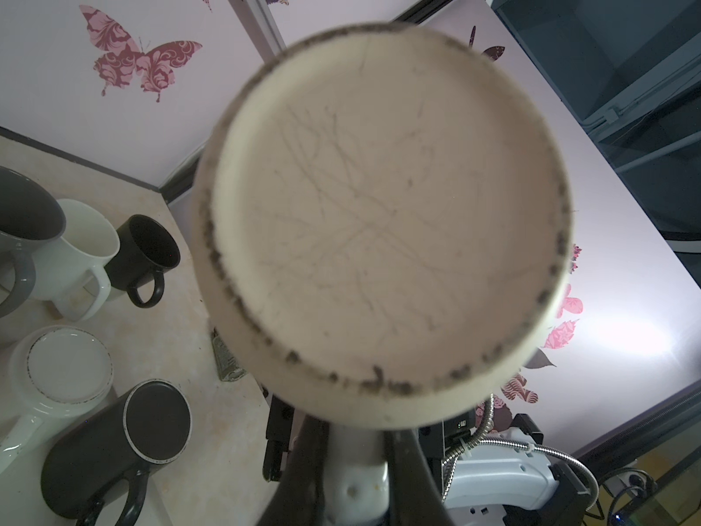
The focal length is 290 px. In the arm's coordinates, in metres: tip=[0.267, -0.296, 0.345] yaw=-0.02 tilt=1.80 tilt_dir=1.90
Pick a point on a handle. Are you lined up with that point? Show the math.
Handle: at (357, 478)
Going straight down, the gripper lands: below the picture
Offset right in the picture ≈ -0.003 m
Offset up in the picture ≈ -0.028 m (measured in the arm's xy plane; from this camera angle, the point appears above the landing spot)
Picture right, in the arm's axes = (cos(yaw), sin(yaw)) = (cos(-0.02), sin(-0.02)) = (1.000, -0.020)
Picture up, in the arm's axes = (-sin(yaw), cos(yaw)) = (0.020, 1.000)
Move = offset right × picture right + offset up × picture up = -0.003 × (1.000, -0.020) + (-0.028) × (0.020, 1.000) = (-0.004, -0.028) m
New position = tip + move = (0.267, -0.296) + (-0.004, -0.028) = (0.263, -0.324) m
Distance to move = √((-0.004)² + (-0.028)²) = 0.028 m
Lined up (within 0.02 m)? 0.028 ≥ 0.02, so no
